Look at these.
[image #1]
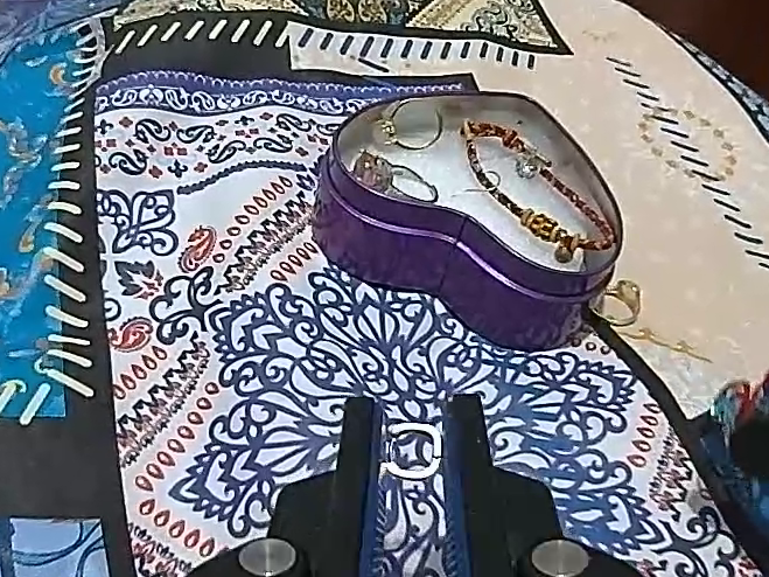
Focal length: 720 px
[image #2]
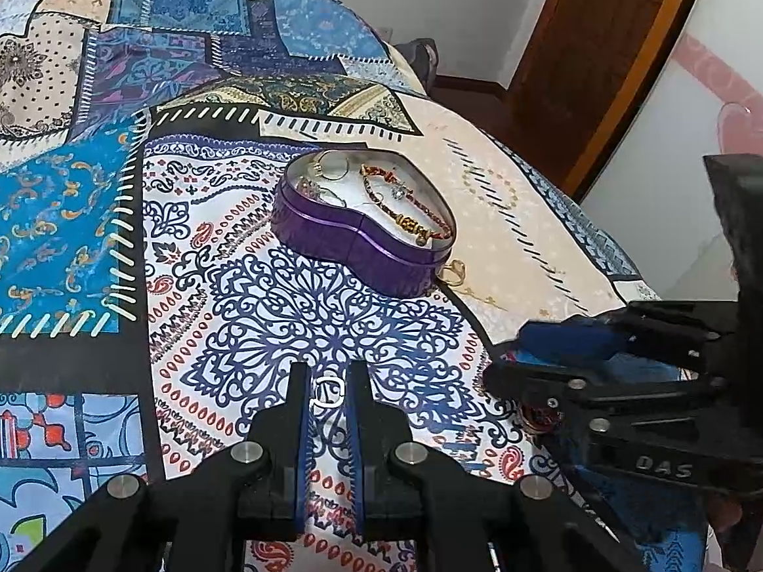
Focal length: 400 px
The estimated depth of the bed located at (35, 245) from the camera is nineteen centimetres.
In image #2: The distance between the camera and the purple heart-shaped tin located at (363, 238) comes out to twenty centimetres.
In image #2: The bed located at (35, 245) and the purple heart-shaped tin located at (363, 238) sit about nineteen centimetres from each other.
